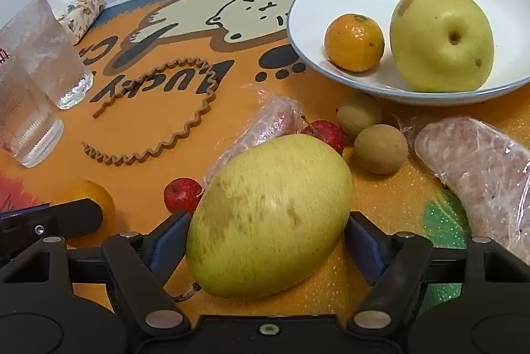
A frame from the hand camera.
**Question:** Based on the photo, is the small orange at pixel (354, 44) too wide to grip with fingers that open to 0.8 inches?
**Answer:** Yes

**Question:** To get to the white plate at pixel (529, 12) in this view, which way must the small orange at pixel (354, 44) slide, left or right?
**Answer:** right

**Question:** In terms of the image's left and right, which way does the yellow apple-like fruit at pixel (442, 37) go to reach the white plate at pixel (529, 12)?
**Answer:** right

